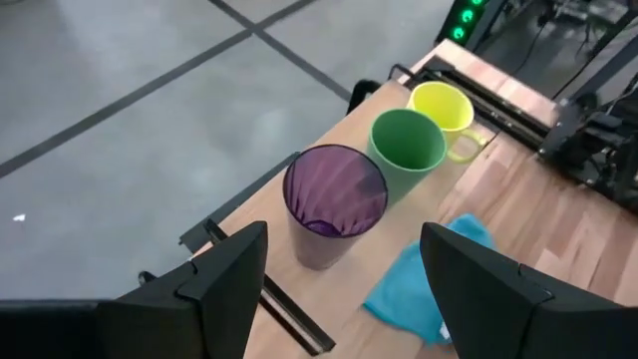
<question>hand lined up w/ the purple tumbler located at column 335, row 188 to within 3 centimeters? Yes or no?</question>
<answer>no</answer>
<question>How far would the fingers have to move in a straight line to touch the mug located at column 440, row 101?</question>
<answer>40.4 centimeters</answer>
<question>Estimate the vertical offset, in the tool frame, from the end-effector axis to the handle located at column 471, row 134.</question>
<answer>down 3.1 centimeters</answer>
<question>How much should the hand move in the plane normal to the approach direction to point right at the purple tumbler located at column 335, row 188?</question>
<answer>right 0.4 centimeters / down 6.8 centimeters</answer>
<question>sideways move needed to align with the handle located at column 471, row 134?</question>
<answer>right 18.9 centimeters</answer>
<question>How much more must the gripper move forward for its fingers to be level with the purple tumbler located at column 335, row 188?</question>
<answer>22.3 centimeters</answer>
